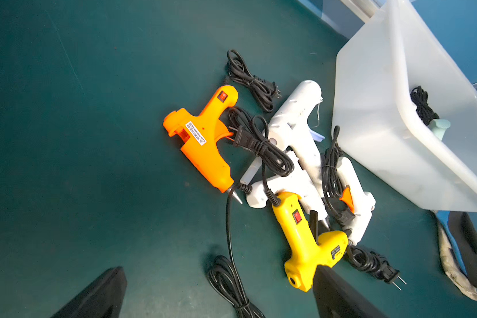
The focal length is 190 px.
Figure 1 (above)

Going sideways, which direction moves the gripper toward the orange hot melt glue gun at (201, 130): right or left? left
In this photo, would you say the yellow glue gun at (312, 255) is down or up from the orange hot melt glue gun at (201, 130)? down
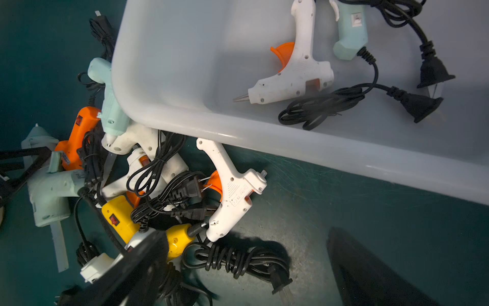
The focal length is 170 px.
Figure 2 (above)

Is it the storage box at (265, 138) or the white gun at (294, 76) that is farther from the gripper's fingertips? the white gun
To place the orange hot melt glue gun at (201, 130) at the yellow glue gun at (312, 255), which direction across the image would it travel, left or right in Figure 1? right
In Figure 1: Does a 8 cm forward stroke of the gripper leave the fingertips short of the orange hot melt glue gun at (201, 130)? yes
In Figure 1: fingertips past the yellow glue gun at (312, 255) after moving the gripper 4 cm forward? no
